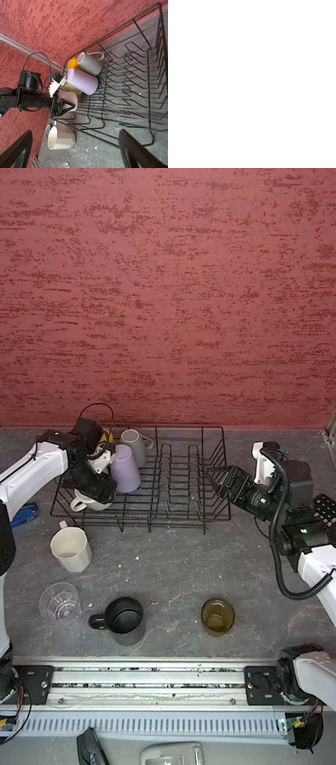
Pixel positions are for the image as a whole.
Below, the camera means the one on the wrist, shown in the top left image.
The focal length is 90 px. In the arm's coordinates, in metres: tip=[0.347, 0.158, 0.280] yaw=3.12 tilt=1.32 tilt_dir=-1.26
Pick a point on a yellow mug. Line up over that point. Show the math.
Yellow mug: at (73, 64)
Going straight down, the gripper lands at: (162, 152)
Error right in the image: about -0.164 m
Error up in the image: about 0.347 m
Image right, in the arm's axes = (cos(yaw), sin(yaw)) = (cos(3.12), sin(3.12)) = (-1.000, 0.022)
Image up, in the arm's axes = (-sin(yaw), cos(yaw)) = (-0.022, -1.000)
Move = error right * image right + error up * image up = -0.164 * (-1.000, 0.022) + 0.347 * (-0.022, -1.000) = (0.156, -0.351) m
New position = tip + move = (0.347, 0.158) + (0.156, -0.351) = (0.503, -0.193) m
Length of the move = sqrt(0.156^2 + (-0.351)^2) = 0.384 m
Lined up to begin with (within 0.02 m)? 0.384 >= 0.02, so no
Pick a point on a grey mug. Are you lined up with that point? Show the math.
Grey mug: at (91, 64)
Going straight down, the gripper lands at: (162, 152)
Error right in the image: about -0.081 m
Error up in the image: about 0.298 m
Image right, in the arm's axes = (cos(yaw), sin(yaw)) = (cos(3.12), sin(3.12)) = (-1.000, 0.022)
Image up, in the arm's axes = (-sin(yaw), cos(yaw)) = (-0.022, -1.000)
Move = error right * image right + error up * image up = -0.081 * (-1.000, 0.022) + 0.298 * (-0.022, -1.000) = (0.074, -0.300) m
New position = tip + move = (0.347, 0.158) + (0.074, -0.300) = (0.421, -0.142) m
Length of the move = sqrt(0.074^2 + (-0.300)^2) = 0.309 m
Lined up (within 0.02 m)? 0.309 >= 0.02, so no
